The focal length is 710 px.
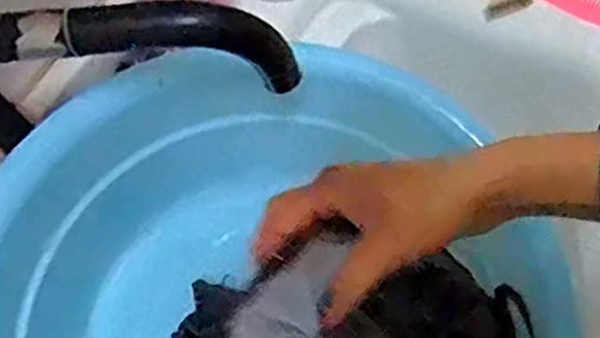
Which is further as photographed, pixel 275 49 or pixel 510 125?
pixel 510 125

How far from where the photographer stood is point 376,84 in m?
0.494

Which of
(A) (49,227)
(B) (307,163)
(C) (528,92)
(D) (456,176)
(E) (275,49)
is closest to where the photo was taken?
(D) (456,176)

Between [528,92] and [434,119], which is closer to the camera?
[434,119]

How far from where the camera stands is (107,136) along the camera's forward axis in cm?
47.6

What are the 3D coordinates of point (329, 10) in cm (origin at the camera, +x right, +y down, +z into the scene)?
(3.0, -14.6, 66.2)

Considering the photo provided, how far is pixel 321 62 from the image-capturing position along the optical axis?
493 millimetres

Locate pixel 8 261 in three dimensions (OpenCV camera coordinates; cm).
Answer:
(-16.3, 5.4, 44.5)

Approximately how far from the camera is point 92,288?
54.1cm

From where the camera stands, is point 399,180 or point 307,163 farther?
point 307,163

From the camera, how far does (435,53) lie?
0.648 m

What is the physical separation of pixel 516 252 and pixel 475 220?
162mm

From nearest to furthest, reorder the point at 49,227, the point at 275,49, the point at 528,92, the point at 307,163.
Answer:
the point at 275,49, the point at 49,227, the point at 307,163, the point at 528,92

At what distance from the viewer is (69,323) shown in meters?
0.531

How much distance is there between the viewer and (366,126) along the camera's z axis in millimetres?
519

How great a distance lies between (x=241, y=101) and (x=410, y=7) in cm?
21.2

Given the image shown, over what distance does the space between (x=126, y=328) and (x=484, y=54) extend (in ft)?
1.228

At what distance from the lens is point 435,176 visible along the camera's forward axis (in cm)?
35.3

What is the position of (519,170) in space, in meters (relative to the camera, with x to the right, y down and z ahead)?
(0.110, 0.000, 0.341)

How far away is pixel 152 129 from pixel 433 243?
0.223 metres

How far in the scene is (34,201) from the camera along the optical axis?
45.5 centimetres

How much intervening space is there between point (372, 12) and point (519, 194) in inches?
13.65

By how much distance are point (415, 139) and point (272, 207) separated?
0.539 ft
